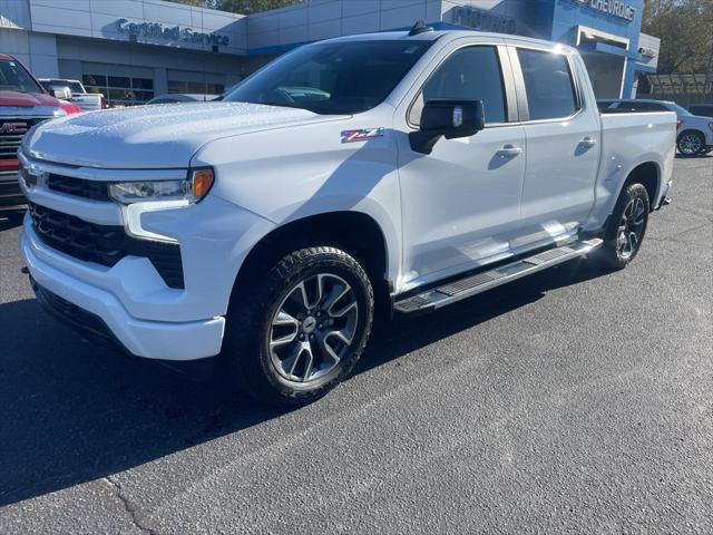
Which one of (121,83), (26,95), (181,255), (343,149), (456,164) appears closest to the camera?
(181,255)

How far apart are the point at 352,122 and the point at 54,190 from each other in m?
1.57

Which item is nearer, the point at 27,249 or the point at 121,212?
the point at 121,212

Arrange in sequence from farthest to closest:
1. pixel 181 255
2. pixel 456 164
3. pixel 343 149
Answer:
1. pixel 456 164
2. pixel 343 149
3. pixel 181 255

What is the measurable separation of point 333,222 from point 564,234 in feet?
8.58

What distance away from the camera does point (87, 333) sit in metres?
3.09

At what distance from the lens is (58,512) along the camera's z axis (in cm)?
251

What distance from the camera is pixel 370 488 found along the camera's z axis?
273 cm

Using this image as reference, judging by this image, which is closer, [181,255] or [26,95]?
[181,255]

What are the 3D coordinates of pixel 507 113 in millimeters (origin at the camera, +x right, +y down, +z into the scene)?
(1057, -1080, 4336)

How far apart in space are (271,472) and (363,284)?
3.69 ft

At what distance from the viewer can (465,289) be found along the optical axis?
4.01 metres

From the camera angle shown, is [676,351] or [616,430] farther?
[676,351]

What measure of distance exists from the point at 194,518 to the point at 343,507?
2.00 ft

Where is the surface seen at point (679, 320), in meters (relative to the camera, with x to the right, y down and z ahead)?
(2.54, 0.42, 4.87)

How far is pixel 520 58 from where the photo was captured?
4.59 metres

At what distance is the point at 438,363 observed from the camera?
3.98m

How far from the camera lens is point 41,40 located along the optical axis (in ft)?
94.6

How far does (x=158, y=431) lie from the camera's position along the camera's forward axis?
3.10 metres

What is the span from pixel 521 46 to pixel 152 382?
3.52 meters

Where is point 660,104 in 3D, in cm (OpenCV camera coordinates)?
(859, -462, 1753)

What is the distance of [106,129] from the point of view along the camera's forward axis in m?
3.03

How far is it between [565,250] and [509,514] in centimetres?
299
